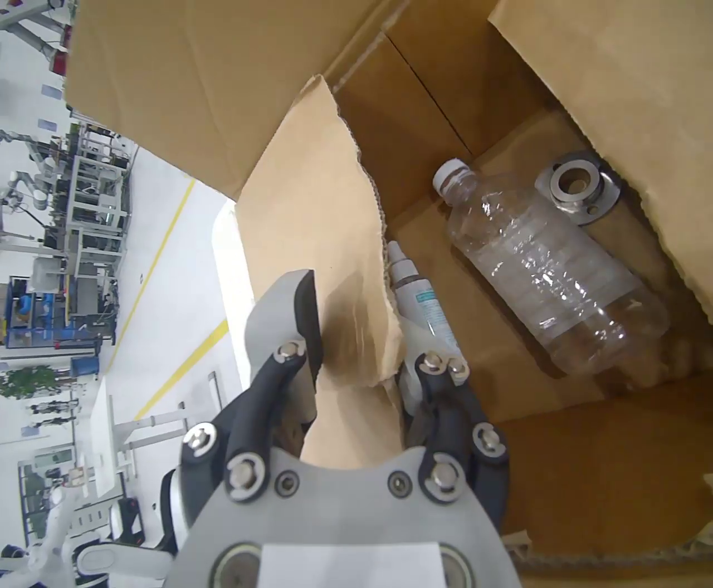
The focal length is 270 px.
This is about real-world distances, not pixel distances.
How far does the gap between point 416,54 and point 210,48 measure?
0.121m

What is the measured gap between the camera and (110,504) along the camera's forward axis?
3.136m

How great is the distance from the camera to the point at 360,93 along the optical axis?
0.169m

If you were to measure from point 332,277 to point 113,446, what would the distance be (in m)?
1.815

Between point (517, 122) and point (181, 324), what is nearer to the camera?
point (517, 122)

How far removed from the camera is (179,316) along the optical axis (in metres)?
2.339

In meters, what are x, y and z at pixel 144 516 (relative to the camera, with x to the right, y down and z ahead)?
(-2.326, 2.530, 2.810)

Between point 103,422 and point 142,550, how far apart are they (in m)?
0.718

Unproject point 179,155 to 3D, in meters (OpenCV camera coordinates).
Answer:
(-0.123, -0.104, 0.189)

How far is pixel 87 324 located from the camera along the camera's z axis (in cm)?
390.7

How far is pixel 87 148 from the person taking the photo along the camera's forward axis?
3923 mm

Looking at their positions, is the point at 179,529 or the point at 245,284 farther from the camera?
the point at 179,529

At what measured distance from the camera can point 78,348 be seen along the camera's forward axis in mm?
4653

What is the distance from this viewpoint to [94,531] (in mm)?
2857

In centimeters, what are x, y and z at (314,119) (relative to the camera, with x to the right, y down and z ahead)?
(-1.9, -10.5, 15.5)

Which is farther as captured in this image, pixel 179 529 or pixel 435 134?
pixel 179 529

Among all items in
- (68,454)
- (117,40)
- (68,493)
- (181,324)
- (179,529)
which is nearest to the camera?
(117,40)

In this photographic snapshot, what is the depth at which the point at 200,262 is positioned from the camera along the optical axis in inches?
82.55

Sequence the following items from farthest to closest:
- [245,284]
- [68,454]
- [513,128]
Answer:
[68,454] > [245,284] > [513,128]

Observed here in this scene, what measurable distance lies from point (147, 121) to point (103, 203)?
4.997 m

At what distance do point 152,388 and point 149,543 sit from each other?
63.62 inches

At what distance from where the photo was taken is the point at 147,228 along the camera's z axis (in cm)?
317.3

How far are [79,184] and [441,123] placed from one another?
5570mm
